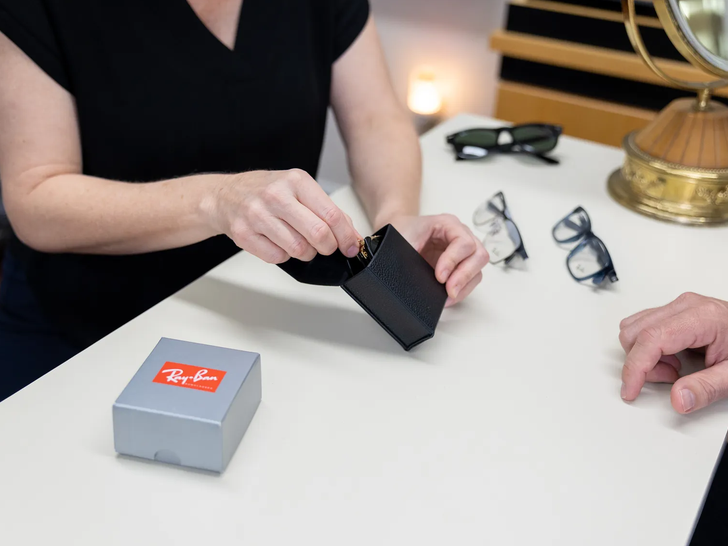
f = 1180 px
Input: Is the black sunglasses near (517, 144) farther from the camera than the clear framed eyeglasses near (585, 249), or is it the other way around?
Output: The black sunglasses
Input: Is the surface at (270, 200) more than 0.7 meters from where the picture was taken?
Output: Yes
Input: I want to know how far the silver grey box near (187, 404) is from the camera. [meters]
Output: 1.004 meters
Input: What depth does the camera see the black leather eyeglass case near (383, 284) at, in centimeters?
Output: 113.0 centimeters
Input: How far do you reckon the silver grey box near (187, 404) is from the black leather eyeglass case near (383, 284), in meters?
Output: 0.237 meters
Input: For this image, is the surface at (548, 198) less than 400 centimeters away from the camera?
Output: Yes
